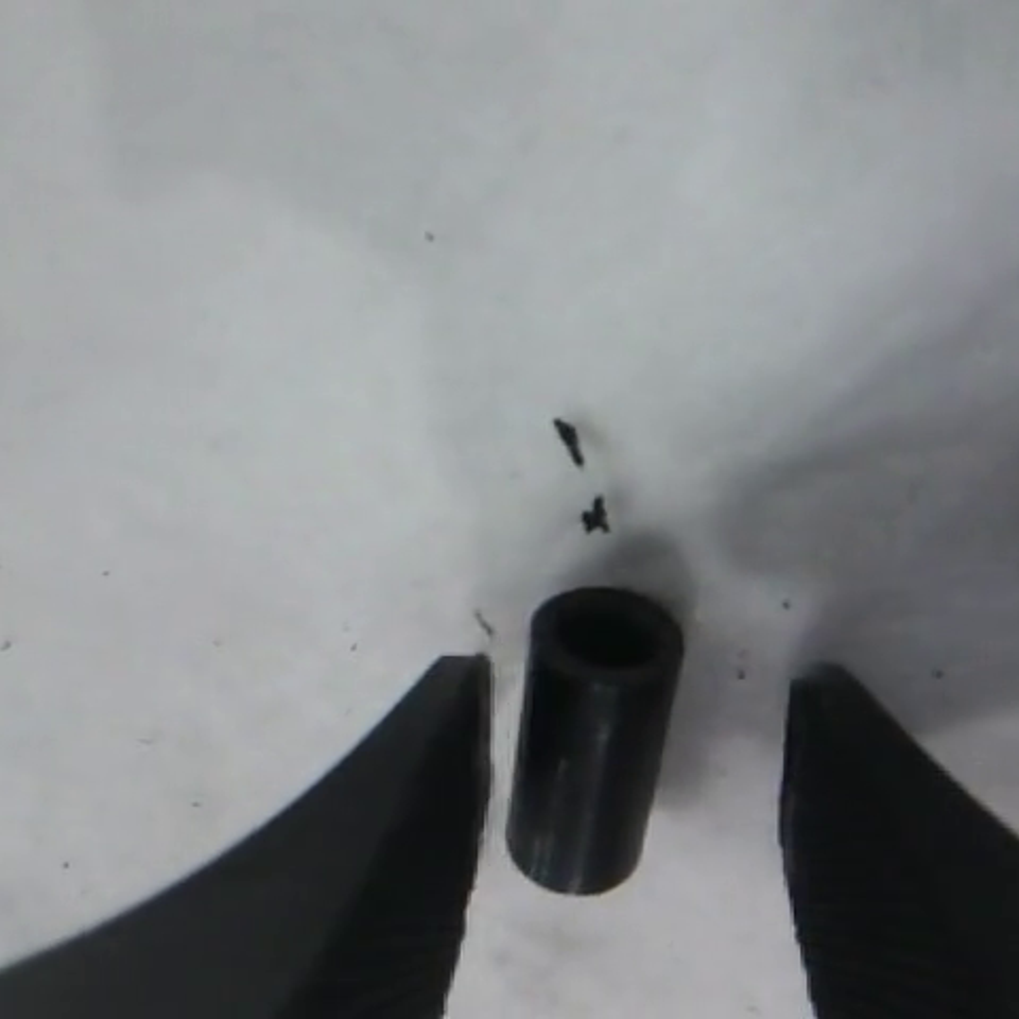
Question: How far away from the viewer does the black sleeve sit?
Answer: 0.116 m.

Question: the black sleeve how wide
Answer: 0.017 m.

Question: Determine the length of the black sleeve.
Answer: 0.038 m.

